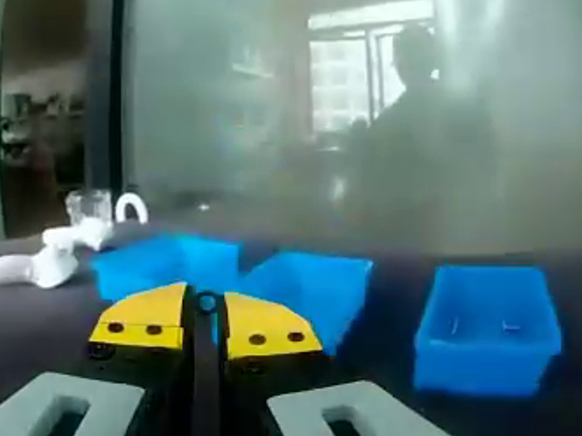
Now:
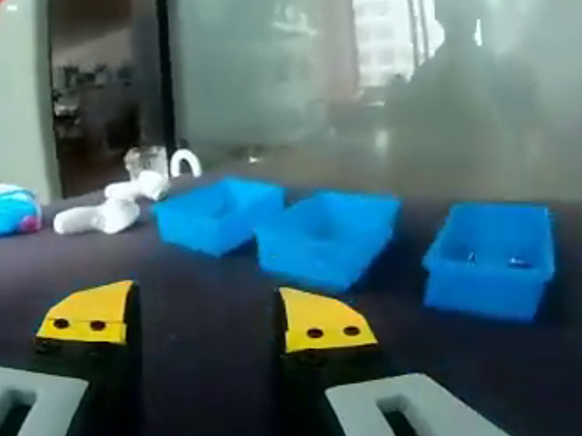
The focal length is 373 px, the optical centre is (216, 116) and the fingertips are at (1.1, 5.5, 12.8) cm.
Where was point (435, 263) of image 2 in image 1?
[427, 343]
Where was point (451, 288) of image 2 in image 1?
[446, 368]
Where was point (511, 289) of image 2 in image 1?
[513, 368]
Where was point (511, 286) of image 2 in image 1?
[513, 364]
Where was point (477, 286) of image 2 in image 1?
[477, 366]
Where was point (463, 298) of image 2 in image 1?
[460, 379]
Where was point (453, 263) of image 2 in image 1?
[448, 343]
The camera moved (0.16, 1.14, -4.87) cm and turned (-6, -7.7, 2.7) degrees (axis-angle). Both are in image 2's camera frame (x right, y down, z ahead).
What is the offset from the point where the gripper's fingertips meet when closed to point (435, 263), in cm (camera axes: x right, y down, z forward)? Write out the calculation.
Match in image 1: (427, 343)
Lens distortion: too large to triangulate
Depth ≈ 25.5 cm
Right of the camera ≈ 18.4 cm
Down from the camera ≈ 12.3 cm
Offset = (right, down, depth) - fingertips = (18.4, 12.3, 25.5) - (1.1, 5.5, 12.8) = (17.3, 6.8, 12.7) cm
Between the fingers? no
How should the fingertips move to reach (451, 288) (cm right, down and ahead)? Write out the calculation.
Match in image 1: (446, 368)
Lens distortion: too large to triangulate
Depth ≈ 24.4 cm
Right of the camera ≈ 19.9 cm
Down from the camera ≈ 14.5 cm
Offset = (right, down, depth) - fingertips = (19.9, 14.5, 24.4) - (1.1, 5.5, 12.8) = (18.8, 9.0, 11.6) cm
Between the fingers? no
